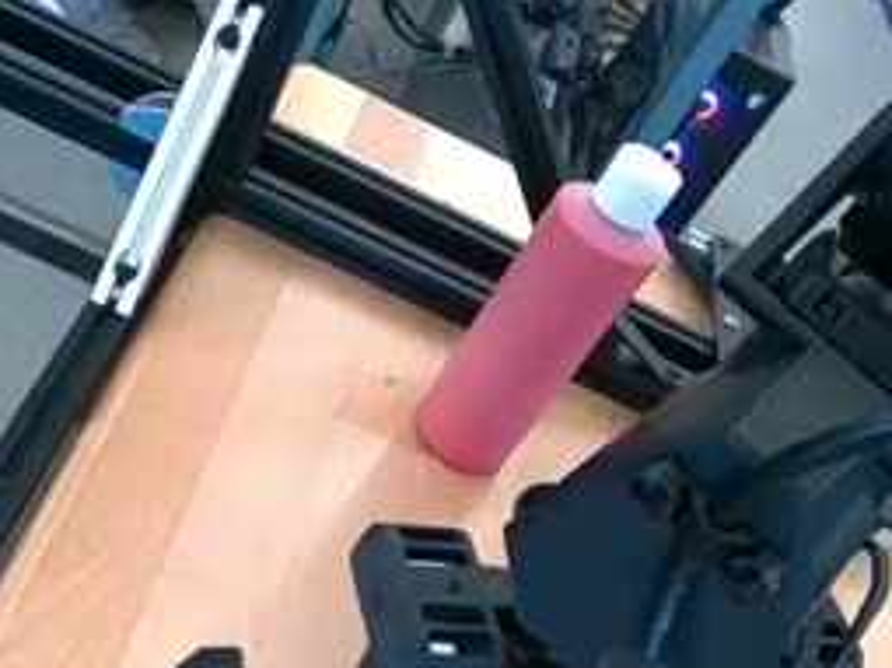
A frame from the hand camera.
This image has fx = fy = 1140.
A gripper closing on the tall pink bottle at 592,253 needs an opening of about 5 cm.
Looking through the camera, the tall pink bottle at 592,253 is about 44 cm away.
